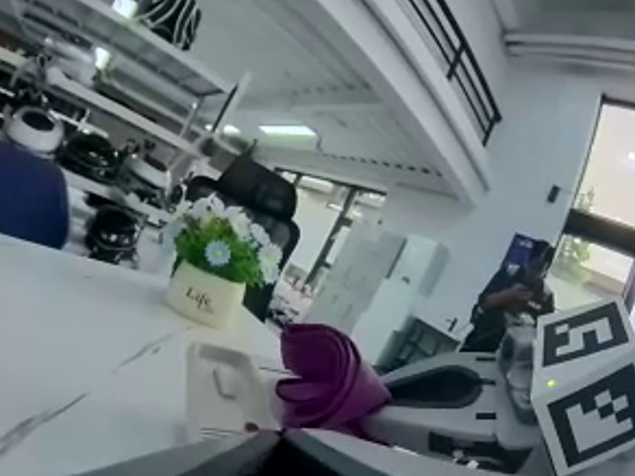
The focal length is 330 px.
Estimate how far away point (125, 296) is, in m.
0.46
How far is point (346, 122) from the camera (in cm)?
384.6
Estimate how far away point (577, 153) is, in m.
3.01
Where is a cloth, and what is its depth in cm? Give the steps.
Location: (329, 377)
Endpoints: (289, 374), (384, 384)
Size in pixels = √((384 − 289)² + (384 − 374)²) = 96 px
True size ≈ 7.2 cm
Distance = focal length × true size / size in pixels = 330 × 7.2 / 96 = 24.8 cm
